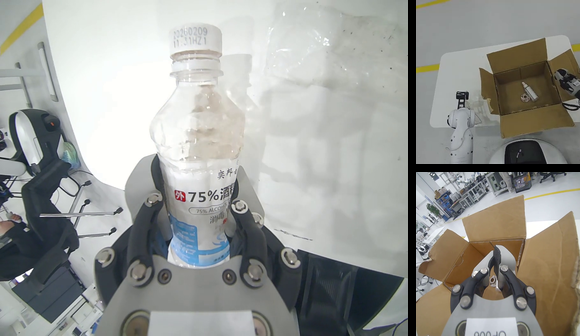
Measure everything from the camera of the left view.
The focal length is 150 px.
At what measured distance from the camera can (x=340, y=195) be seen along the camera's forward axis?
4.78 inches

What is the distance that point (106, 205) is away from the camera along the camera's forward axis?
1.605 metres

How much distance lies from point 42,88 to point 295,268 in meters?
2.126

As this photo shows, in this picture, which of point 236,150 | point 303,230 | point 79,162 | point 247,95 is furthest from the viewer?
point 79,162

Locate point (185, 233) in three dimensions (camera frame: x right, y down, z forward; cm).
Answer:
(-0.9, 4.6, 11.0)

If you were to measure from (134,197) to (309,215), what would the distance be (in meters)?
0.154

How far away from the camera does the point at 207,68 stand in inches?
3.20

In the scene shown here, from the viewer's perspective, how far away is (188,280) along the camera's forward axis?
0.197 ft

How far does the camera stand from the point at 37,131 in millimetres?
1221

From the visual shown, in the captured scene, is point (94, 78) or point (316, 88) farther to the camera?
point (94, 78)

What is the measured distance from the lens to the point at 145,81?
0.163m

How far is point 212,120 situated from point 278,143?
76 mm

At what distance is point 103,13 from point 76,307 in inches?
187.34

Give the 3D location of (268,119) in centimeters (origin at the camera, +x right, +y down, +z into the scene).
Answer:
(5.8, -4.2, 12.4)

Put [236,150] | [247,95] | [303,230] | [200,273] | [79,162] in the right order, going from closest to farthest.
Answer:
[200,273]
[236,150]
[247,95]
[303,230]
[79,162]

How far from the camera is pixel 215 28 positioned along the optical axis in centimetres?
7.5

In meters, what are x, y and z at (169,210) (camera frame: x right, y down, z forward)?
(-0.020, 0.030, 0.109)

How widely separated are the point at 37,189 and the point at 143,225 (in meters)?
1.653

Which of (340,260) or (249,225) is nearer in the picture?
(249,225)

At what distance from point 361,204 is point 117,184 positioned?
1.052ft

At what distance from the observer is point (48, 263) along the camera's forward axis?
100.6 centimetres

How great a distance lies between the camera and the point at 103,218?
175.5 centimetres

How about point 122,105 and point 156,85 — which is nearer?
point 156,85
